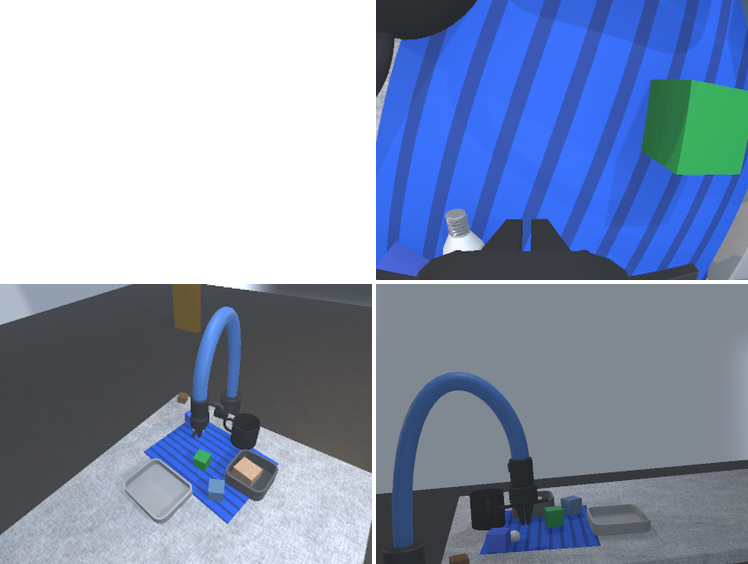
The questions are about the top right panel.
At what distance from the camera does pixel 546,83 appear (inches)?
5.3
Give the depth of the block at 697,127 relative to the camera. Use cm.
10.7
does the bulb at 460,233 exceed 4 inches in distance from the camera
yes
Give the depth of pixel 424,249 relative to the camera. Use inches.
5.9
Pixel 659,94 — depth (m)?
0.132
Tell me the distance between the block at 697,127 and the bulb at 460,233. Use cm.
12.6
